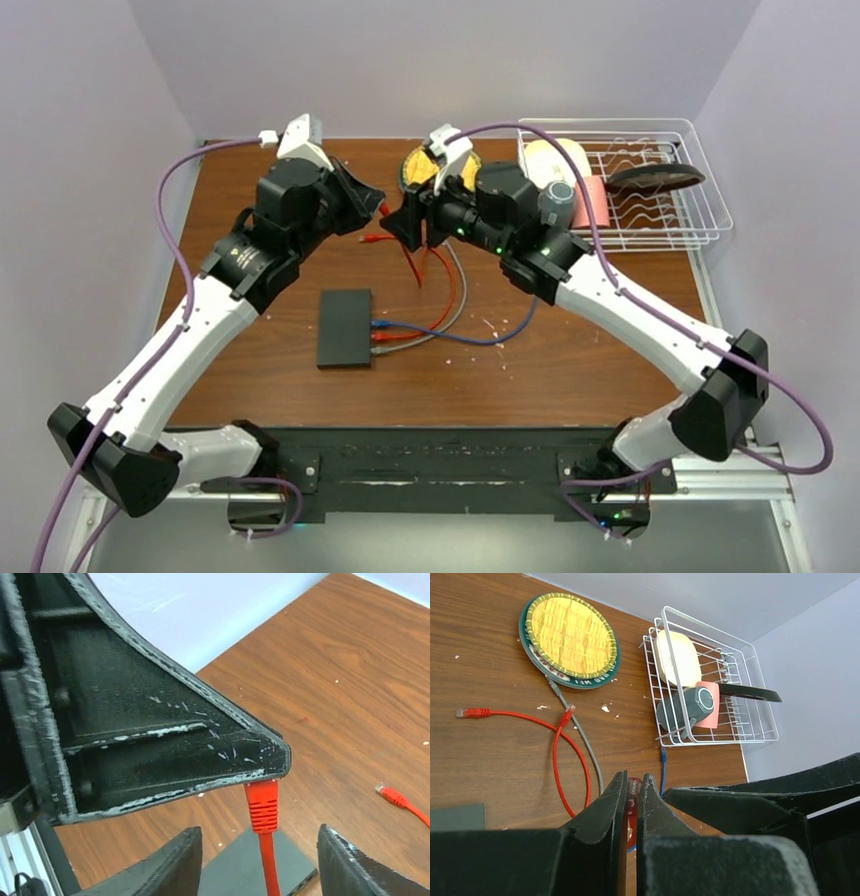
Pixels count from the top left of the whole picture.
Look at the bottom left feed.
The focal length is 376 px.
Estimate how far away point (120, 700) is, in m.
0.12
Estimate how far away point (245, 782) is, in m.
0.14
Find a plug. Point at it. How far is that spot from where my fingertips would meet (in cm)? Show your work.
Where the fingertips would meet: pixel (258, 834), depth ≈ 14.9 cm
Plug: pixel (262, 804), depth ≈ 15.0 cm
Ahead = object depth − fingertip depth = 15.0 − 14.9 = 0.1 cm
Right of the fingertips ≈ 0.2 cm
Down from the fingertips ≈ -1.2 cm
Distance = √(ahead² + right² + down²) = √(0.1² + 0.2² + (-1.2)²) = 1.2 cm
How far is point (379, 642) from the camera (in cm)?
60.9
